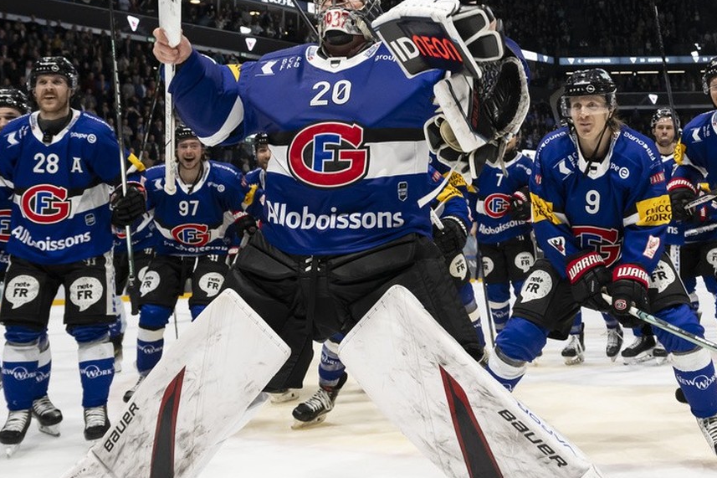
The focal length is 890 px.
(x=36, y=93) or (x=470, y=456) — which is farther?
(x=36, y=93)

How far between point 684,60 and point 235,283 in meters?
32.2

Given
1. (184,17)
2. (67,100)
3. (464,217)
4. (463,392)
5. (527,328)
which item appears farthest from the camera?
(184,17)

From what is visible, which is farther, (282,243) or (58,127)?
(58,127)

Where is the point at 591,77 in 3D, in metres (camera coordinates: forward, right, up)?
(3.89, 1.02, 0.71)

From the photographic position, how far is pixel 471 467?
8.12ft

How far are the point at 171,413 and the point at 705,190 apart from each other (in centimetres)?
409

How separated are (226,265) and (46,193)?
161 cm

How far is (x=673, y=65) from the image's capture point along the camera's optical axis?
104ft

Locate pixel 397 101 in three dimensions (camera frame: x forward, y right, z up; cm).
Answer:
(264, 12, 41)

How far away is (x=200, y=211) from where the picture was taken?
562 cm

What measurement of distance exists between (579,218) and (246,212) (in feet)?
8.41

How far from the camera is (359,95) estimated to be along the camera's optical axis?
2.66 m

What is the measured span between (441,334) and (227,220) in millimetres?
3436

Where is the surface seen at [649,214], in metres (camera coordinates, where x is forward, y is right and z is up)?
(3.76, 1.21, 0.10)

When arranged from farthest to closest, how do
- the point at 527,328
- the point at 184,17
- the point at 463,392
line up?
the point at 184,17 → the point at 527,328 → the point at 463,392

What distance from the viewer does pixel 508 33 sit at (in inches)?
1114

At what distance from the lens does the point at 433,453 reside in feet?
8.34

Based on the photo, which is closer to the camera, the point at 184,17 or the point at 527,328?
the point at 527,328

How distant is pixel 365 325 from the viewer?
2.58 meters

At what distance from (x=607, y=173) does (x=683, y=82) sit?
30.7m

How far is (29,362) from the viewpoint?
430 cm

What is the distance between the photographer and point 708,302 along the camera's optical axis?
500 inches
